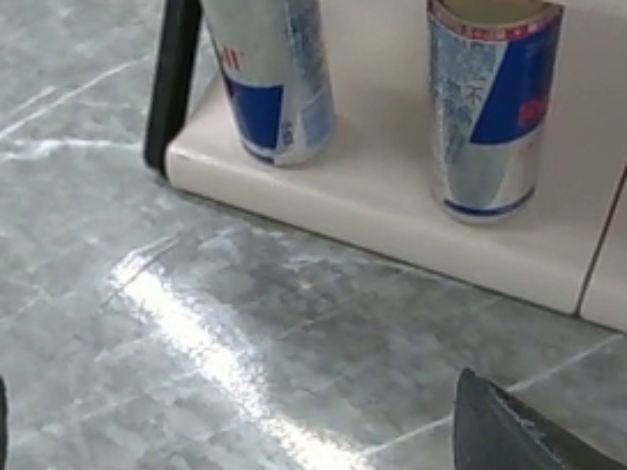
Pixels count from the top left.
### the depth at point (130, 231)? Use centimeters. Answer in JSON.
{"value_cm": 50.9}

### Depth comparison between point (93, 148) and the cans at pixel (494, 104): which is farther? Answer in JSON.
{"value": "point (93, 148)"}

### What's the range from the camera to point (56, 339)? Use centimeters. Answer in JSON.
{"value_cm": 48.1}

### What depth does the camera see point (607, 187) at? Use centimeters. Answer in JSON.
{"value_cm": 45.6}

